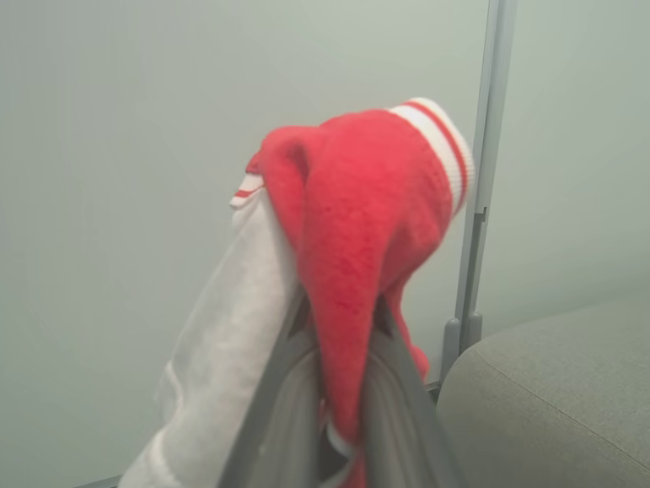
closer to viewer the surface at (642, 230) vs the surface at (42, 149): The surface at (42, 149)
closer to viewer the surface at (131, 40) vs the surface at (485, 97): The surface at (131, 40)
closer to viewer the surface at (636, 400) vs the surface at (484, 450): The surface at (636, 400)
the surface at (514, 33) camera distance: 82 centimetres
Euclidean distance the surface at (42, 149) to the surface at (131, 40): 19 centimetres
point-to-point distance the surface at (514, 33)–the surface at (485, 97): 14 centimetres
